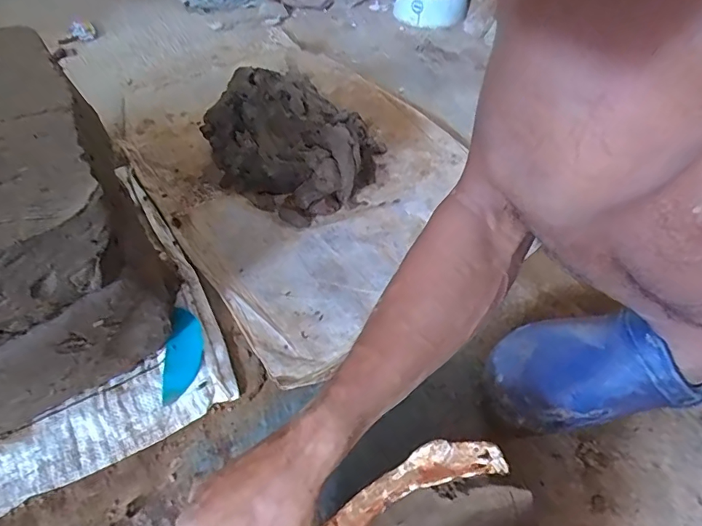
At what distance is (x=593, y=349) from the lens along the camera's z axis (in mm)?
441

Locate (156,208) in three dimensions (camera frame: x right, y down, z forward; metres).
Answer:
(-0.273, -0.077, 0.656)

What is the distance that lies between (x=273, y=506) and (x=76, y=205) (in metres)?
0.249

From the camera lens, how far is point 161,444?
1.486 ft

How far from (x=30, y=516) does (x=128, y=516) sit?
0.285ft

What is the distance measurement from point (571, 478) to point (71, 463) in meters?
0.464

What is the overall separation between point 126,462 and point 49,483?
66 mm

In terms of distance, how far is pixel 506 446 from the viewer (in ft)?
1.489

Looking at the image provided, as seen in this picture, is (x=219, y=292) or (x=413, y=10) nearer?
(x=219, y=292)

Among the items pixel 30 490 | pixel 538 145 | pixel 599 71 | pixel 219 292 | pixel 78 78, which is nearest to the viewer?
pixel 599 71

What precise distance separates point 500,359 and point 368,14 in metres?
0.926

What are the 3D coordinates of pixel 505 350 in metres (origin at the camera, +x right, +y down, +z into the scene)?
(0.154, 0.087, 0.467)

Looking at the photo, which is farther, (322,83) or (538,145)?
(322,83)

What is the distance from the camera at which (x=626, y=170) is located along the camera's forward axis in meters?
0.161

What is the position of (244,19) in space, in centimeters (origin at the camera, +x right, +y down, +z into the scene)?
(-24.2, -55.5, 106.3)

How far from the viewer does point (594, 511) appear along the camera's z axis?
1.360 feet

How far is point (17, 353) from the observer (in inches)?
14.76

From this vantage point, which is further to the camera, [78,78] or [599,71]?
[78,78]

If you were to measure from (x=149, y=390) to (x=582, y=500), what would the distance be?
16.79 inches

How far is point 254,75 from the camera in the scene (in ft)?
2.146

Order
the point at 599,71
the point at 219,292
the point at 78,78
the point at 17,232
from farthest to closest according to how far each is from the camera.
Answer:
the point at 78,78 → the point at 219,292 → the point at 17,232 → the point at 599,71

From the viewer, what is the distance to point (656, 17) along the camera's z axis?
135 millimetres

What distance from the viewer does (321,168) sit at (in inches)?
24.25
